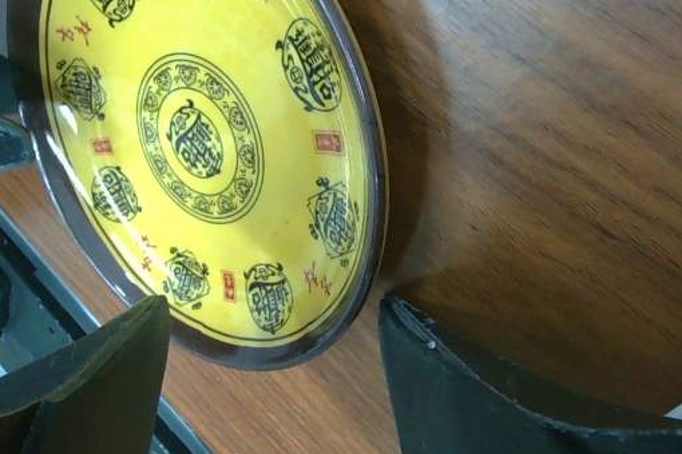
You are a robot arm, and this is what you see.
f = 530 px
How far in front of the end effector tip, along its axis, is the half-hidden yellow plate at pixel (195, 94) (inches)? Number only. 2.1
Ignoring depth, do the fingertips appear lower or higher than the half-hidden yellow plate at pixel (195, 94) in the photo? lower
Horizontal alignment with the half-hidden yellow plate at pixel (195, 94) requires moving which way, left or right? left
